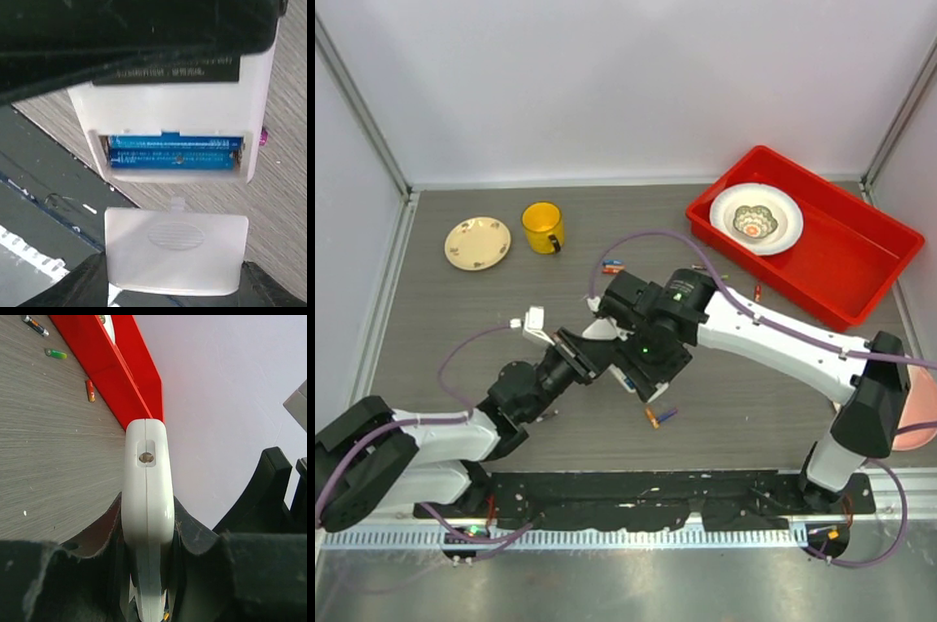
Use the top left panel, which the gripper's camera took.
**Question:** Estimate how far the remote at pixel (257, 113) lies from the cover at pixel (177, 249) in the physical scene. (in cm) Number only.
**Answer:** 6.0

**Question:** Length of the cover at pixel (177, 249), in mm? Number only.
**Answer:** 51

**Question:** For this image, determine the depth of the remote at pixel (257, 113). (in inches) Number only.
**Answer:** 4.2

